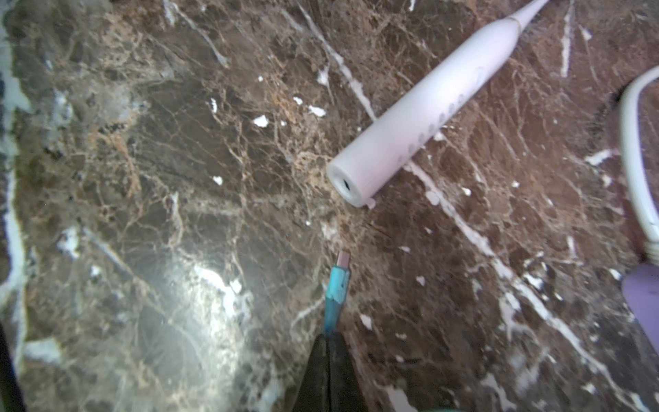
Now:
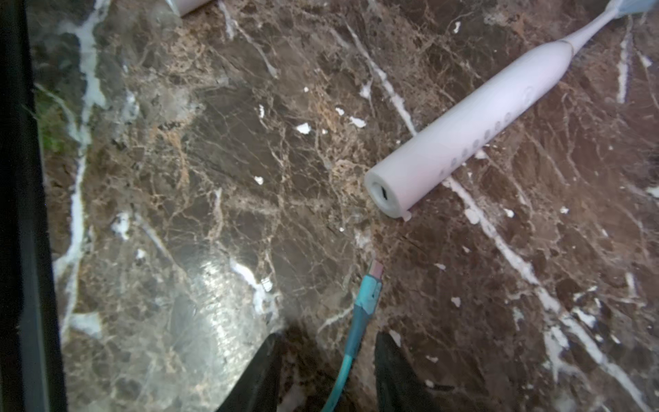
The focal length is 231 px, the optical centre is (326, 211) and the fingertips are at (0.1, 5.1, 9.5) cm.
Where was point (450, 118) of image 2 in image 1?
[407, 102]
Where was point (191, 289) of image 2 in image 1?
[156, 301]
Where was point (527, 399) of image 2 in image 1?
[486, 359]
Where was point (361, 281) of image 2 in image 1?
[330, 272]
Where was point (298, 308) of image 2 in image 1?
[270, 305]
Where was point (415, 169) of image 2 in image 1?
[374, 158]
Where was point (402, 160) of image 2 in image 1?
[361, 149]
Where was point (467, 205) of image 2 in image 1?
[428, 187]
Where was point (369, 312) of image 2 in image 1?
[340, 302]
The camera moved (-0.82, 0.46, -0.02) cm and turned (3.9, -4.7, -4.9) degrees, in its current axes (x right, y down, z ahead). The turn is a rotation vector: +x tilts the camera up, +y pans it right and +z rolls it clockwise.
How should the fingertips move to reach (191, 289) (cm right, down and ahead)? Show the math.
In image 1: (156, 301)
Lens distortion: small
With the camera's turn undone = (156, 301) rotated by (-3.9, 4.7, 4.9) degrees = (172, 300)
Disparity in x = 172 - 191 = -19 px
Pixels from centre = 172 - 326 = -154 px
Depth = (focal length × move right - pixels from centre × move ahead) / disparity = (231 × (-0.82) - (-154) × (-0.02)) / (-19) = (-189.42 - 3.08) / (-19) = -192.5 / (-19) = 10.1 cm
Right of the camera ≈ -5.9 cm
Down from the camera ≈ 3.2 cm
From the fingertips = (right, down, depth) - fingertips = (-5.9, 3.2, 10.1) - (0.1, 5.1, 9.5) = (-6.0, -1.9, 0.6) cm
Between the fingers? no
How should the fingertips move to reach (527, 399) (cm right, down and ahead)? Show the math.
In image 1: (486, 359)
Lens distortion: small
With the camera's turn undone = (486, 359) rotated by (-3.9, 4.7, 4.9) degrees = (509, 409)
Disparity in x = 509 - 527 = -18 px
Pixels from centre = 509 - 326 = 183 px
Depth = (focal length × move right - pixels from centre × move ahead) / disparity = (231 × (-0.82) - 183 × (-0.02)) / (-18) = (-189.42 - (-3.66)) / (-18) = -185.76 / (-18) = 10.3 cm
Right of the camera ≈ 9.0 cm
Down from the camera ≈ 7.8 cm
From the fingertips = (right, down, depth) - fingertips = (9.0, 7.8, 10.3) - (0.1, 5.1, 9.5) = (8.9, 2.7, 0.8) cm
Between the fingers? no
